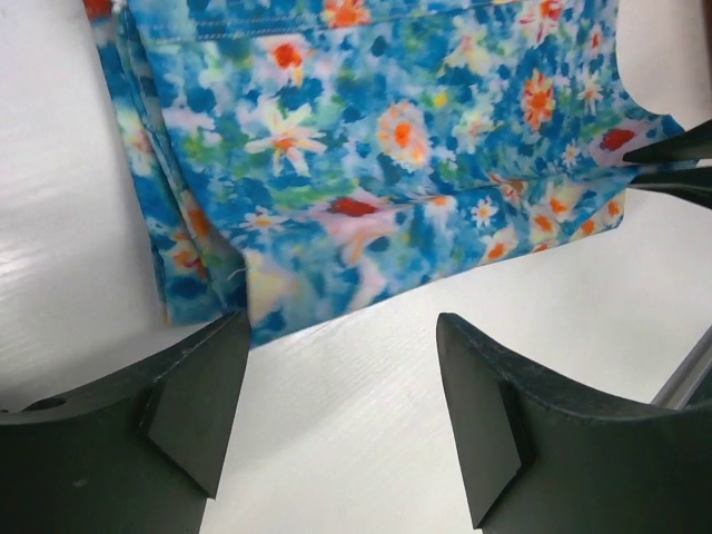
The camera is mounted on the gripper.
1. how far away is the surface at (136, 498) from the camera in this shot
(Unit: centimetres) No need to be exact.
7
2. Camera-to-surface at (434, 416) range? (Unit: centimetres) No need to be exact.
26
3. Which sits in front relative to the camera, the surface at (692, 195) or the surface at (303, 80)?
surface at (303, 80)
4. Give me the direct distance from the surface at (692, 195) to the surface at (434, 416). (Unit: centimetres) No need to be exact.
21
